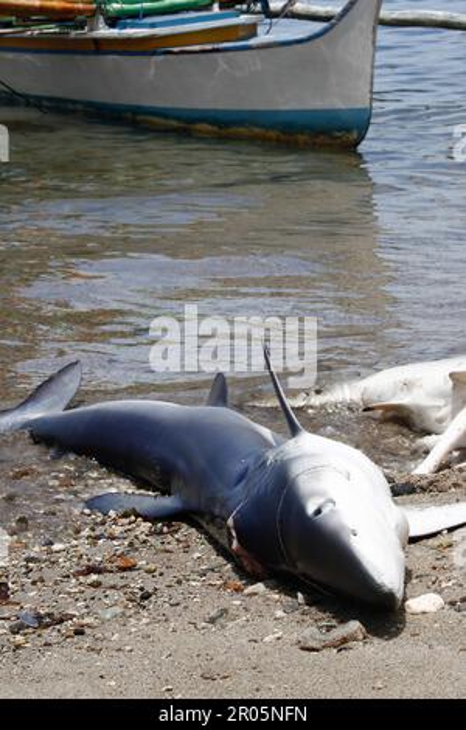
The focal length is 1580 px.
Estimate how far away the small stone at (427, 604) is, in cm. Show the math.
Edge pixels: (405, 605), (444, 602)
Physical size ≈ 10.9 cm
Size in the image = √((444 − 405)² + (605 − 602)²) = 39 px
Distance from the camera = focal length × physical size / size in the image = 1580 × 10.9 / 39 = 441.6 cm
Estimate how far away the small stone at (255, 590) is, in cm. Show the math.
Edge pixels: (243, 591), (266, 588)
Physical size ≈ 6.9 cm
Size in the image = √((266 − 243)² + (591 − 588)²) = 23 px
Distance from the camera = focal length × physical size / size in the image = 1580 × 6.9 / 23 = 474.0 cm
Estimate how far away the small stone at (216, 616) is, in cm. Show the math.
Edge pixels: (206, 623), (228, 608)
Physical size ≈ 7.3 cm
Size in the image = √((228 − 206)² + (623 − 608)²) = 27 px
Distance from the camera = focal length × physical size / size in the image = 1580 × 7.3 / 27 = 427.2 cm
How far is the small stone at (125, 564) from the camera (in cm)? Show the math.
Edge pixels: (113, 563), (137, 563)
Physical size ≈ 7.7 cm
Size in the image = 137 − 113 = 24 px
Distance from the camera = focal length × physical size / size in the image = 1580 × 7.7 / 24 = 506.9 cm
